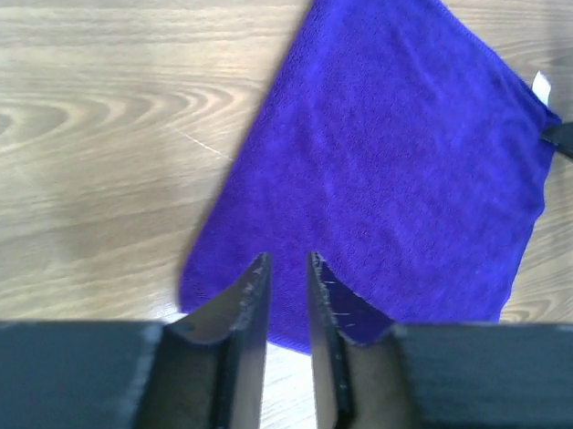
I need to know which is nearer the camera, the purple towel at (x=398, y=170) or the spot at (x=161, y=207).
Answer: The spot at (x=161, y=207) sits closer.
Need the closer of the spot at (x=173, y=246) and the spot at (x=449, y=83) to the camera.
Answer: Looks like the spot at (x=173, y=246).
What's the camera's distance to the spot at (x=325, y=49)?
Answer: Roughly 0.251 m.
